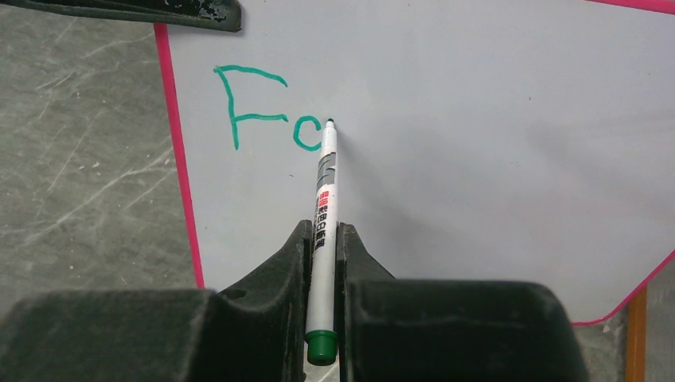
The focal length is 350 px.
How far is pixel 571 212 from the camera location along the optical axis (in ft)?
0.881

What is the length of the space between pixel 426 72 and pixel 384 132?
0.042 m

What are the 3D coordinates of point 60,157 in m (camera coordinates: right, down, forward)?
(-0.288, -0.032, 0.347)

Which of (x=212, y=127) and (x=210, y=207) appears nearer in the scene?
(x=212, y=127)

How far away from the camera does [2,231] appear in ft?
1.050

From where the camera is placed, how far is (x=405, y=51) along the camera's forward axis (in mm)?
181

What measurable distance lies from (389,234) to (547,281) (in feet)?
0.569

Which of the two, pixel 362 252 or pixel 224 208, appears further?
pixel 224 208

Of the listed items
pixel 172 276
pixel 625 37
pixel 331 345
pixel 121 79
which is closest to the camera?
pixel 331 345

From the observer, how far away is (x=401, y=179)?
23.2 centimetres

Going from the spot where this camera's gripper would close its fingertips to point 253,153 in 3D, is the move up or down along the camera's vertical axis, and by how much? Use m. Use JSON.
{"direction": "up", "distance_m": 0.040}

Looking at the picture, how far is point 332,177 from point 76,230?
12.28 inches

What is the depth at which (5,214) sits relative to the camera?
32.4 centimetres

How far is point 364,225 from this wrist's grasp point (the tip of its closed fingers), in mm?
107

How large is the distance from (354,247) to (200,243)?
0.170 m

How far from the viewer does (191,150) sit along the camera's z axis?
20.4 cm

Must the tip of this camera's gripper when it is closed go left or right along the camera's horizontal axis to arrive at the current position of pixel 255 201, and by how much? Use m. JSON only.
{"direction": "left", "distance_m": 0.053}

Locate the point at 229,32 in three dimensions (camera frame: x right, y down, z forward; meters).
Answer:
(-0.056, -0.077, 0.167)

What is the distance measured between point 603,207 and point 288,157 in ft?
0.807

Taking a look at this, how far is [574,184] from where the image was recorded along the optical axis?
0.820 feet

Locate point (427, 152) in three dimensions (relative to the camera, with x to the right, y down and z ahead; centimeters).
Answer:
(5.4, -2.4, 22.1)

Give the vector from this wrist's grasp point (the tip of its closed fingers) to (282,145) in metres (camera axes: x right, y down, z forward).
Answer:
(-0.031, -0.045, 0.059)

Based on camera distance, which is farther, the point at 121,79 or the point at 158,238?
the point at 121,79

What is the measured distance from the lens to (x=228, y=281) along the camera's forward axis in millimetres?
274

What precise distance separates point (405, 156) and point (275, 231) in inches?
4.20

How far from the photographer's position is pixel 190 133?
19.7 centimetres

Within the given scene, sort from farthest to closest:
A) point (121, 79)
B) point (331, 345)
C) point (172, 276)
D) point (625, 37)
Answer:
point (121, 79) → point (172, 276) → point (625, 37) → point (331, 345)
